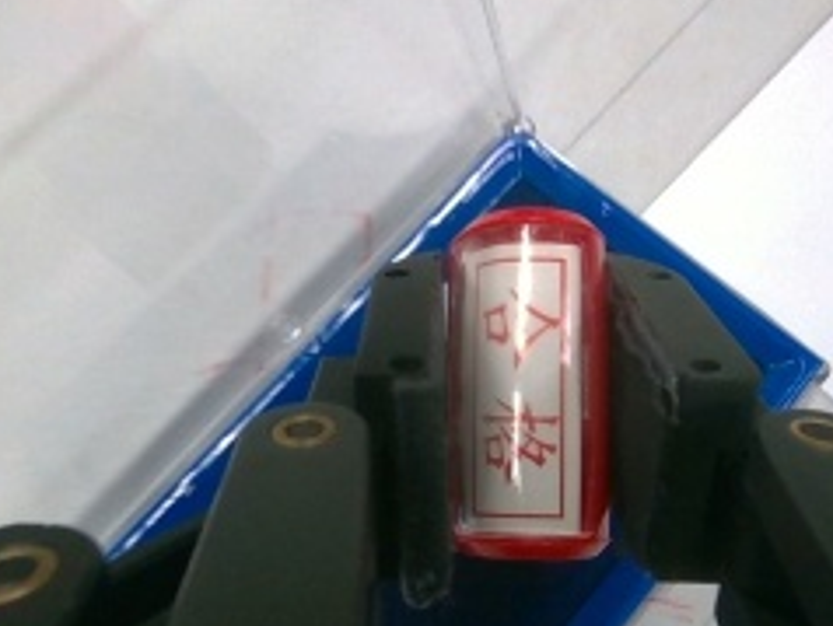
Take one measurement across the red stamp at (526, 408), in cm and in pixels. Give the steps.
True size: about 4.8 cm
Edge pixels: (526, 208), (526, 557)
Size in pixels = 557 - 208 = 349 px
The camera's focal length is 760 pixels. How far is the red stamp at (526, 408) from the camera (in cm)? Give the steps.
Depth = focal length * true size / size in pixels = 760 * 4.8 / 349 = 10.5 cm
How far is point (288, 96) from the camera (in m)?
0.185
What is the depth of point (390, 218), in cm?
17.8
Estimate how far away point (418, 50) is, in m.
0.189
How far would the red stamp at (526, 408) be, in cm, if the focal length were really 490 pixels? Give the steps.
Depth = focal length * true size / size in pixels = 490 * 4.8 / 349 = 6.7 cm
